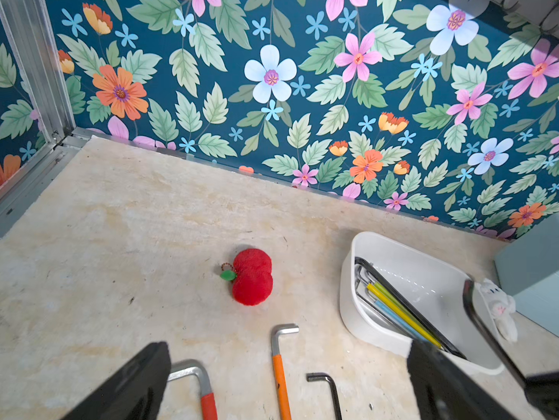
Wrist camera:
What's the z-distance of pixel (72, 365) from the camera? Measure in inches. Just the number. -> 10.7
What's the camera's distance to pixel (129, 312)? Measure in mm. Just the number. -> 317
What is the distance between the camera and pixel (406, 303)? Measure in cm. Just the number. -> 39.6
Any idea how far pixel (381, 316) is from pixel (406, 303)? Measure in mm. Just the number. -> 45
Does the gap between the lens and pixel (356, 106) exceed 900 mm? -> no
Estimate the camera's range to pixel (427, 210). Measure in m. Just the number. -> 0.623
